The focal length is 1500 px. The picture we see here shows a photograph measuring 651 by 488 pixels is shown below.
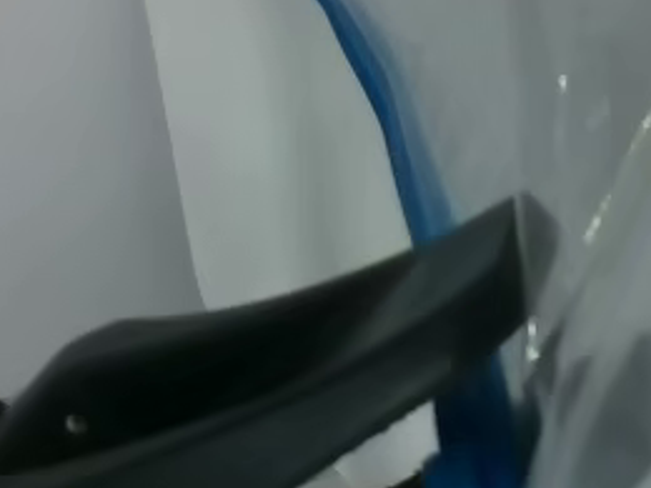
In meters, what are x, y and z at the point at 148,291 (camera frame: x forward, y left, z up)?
(0.833, 0.096, -0.026)

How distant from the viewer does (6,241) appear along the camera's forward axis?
793mm

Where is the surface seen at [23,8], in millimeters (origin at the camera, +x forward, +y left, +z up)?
(743, 144, 112)

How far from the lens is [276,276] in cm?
64.7

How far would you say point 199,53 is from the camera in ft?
2.218

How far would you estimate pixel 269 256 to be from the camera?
2.139 feet

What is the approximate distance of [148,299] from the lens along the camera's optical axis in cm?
83.3

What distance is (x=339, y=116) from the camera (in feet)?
1.732

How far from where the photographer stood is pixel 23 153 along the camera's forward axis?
30.49 inches

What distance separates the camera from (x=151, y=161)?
79.9 cm

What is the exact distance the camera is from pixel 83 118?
2.545 feet
